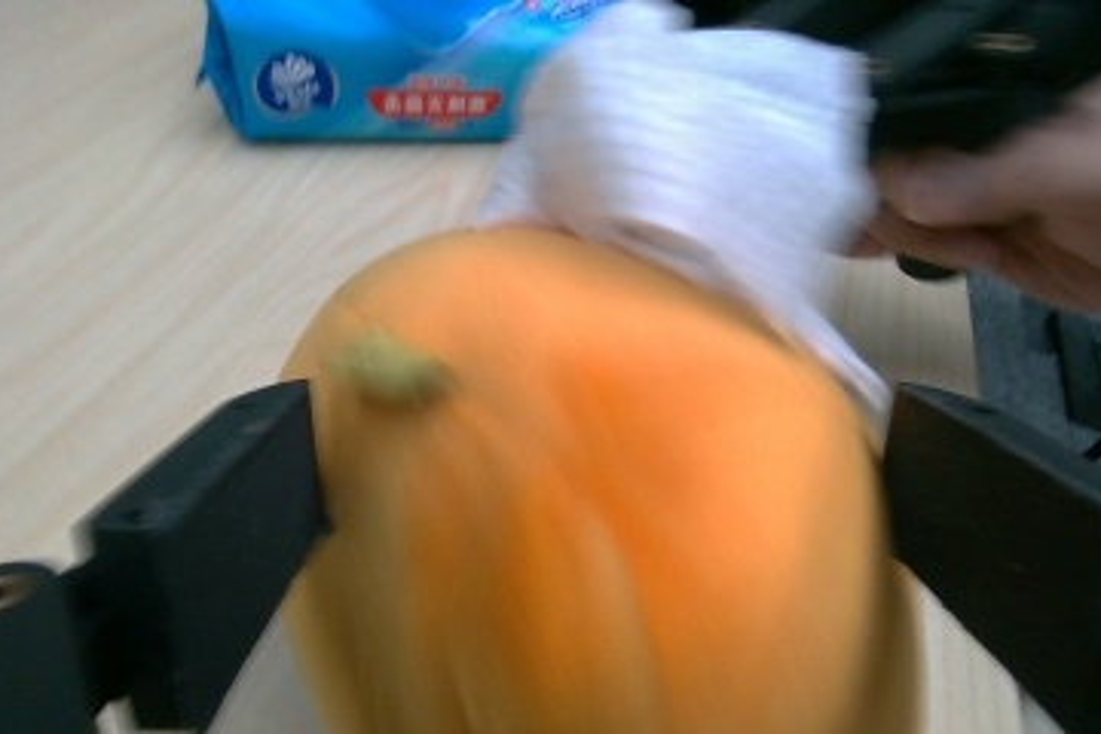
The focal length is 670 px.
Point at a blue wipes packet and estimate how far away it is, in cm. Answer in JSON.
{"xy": [328, 68], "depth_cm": 29.0}
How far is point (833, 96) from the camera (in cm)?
11.4
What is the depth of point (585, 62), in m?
0.11
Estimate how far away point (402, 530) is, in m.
0.09
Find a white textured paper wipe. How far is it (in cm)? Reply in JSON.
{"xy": [683, 157], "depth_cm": 10.8}
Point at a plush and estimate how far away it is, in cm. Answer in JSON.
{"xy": [604, 567], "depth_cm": 9.1}
